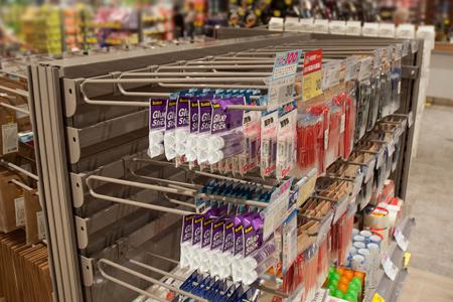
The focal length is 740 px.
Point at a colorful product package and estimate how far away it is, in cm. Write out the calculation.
Location: (157, 126)
Opposite edges: (155, 156), (158, 99)
Span in the image = √((158 - 155)² + (156 - 99)²) = 57 px
True span ≈ 12.6 cm
Depth = focal length × true span / span in the image = 740 × 12.6 / 57 = 163.6 cm
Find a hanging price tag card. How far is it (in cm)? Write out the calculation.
Location: (277, 208)
Opposite edges: (265, 239), (290, 178)
Span in the image = √((290 - 265)² + (239 - 178)²) = 66 px
True span ≈ 14.3 cm
Depth = focal length × true span / span in the image = 740 × 14.3 / 66 = 160.3 cm
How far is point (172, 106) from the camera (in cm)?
159.2
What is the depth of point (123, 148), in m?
1.938
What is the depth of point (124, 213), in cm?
196.2
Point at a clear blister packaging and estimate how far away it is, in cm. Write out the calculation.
Location: (286, 141)
Opposite edges: (282, 178), (289, 106)
Span in the image = √((289 - 282)² + (178 - 106)²) = 72 px
True span ≈ 16.1 cm
Depth = focal length × true span / span in the image = 740 × 16.1 / 72 = 165.5 cm
